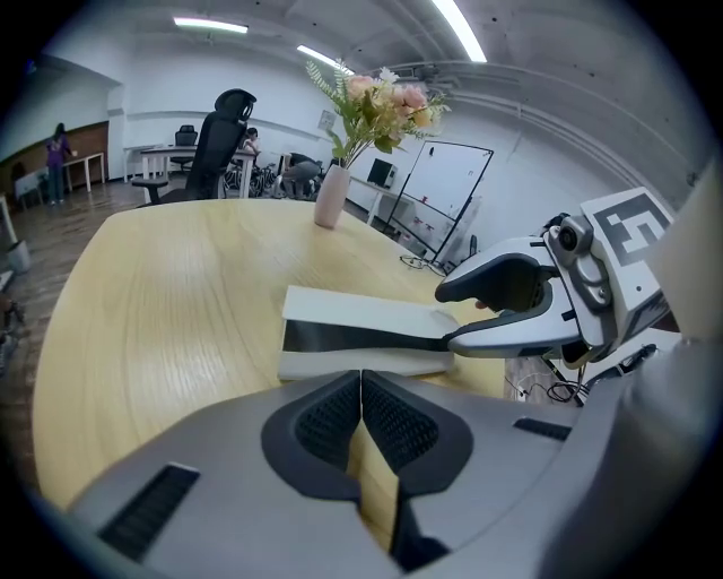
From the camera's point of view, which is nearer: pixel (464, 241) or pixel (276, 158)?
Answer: pixel (464, 241)
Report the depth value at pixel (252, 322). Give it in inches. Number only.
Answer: 5.4
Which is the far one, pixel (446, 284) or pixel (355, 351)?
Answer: pixel (446, 284)
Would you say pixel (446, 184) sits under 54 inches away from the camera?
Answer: No
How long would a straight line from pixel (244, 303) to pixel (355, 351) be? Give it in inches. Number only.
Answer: 4.6
